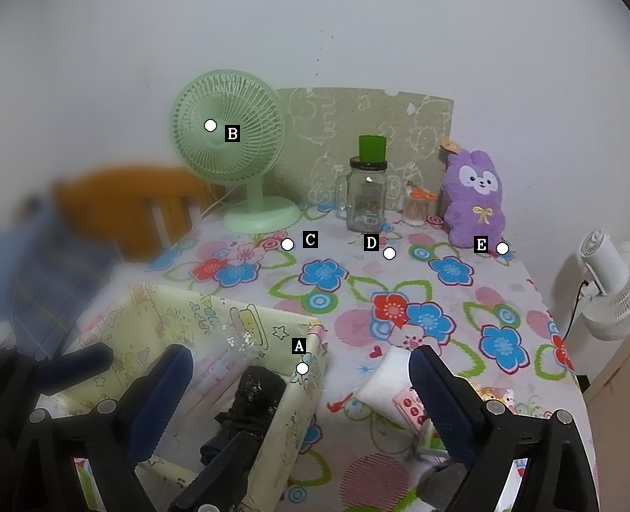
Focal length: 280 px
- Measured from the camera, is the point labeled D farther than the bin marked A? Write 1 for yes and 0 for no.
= 1
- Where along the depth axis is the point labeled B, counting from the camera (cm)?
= 39.6
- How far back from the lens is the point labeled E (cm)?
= 49.6
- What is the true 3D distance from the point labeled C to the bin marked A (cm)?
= 35.1
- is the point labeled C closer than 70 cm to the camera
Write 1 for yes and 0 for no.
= 1
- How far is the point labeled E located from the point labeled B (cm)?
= 60.4
